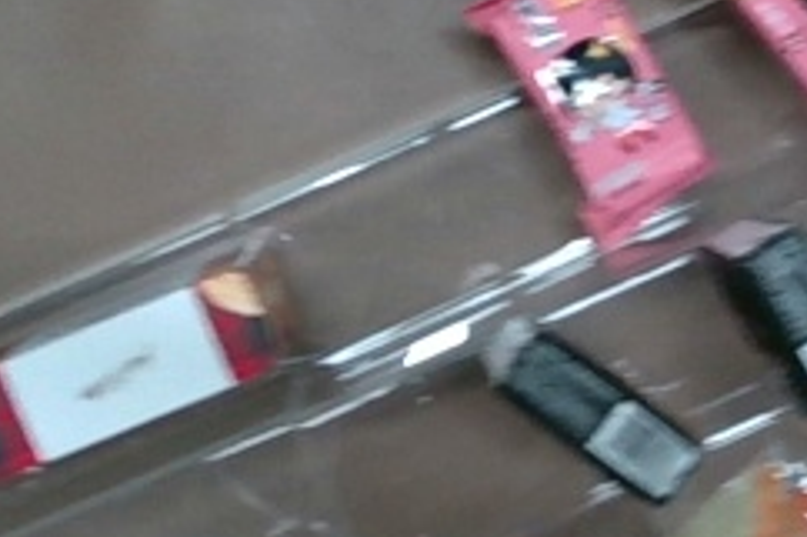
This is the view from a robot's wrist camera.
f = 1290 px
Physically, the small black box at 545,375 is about 8 cm in length.
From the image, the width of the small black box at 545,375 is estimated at 3 cm.
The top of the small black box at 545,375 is 14 cm above the table.
